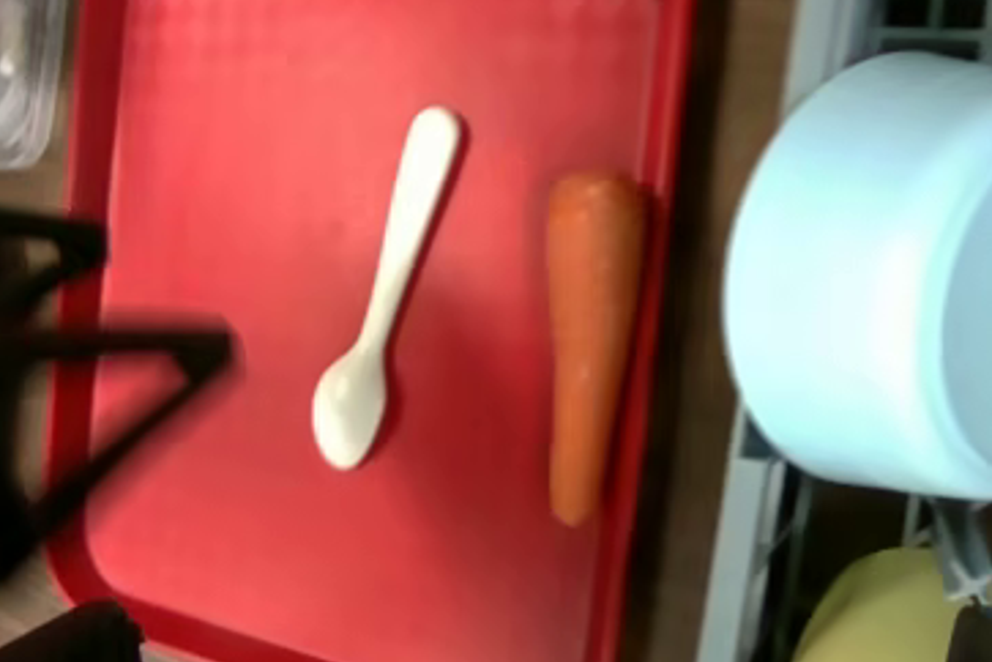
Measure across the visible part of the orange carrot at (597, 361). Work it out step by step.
Real size ≈ 12.4 cm
Edge pixels: (597, 173), (597, 507)
Apparent size = 507 - 173 = 334 px
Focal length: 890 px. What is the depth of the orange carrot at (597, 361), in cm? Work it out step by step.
Depth = focal length · real size / apparent size = 890 · 12.4 / 334 = 33.0 cm
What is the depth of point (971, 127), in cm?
18.8
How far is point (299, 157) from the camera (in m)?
0.396
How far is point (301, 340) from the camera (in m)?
0.396
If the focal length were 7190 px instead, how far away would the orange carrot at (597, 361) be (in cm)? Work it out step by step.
Depth = focal length · real size / apparent size = 7190 · 12.4 / 334 = 266.9 cm
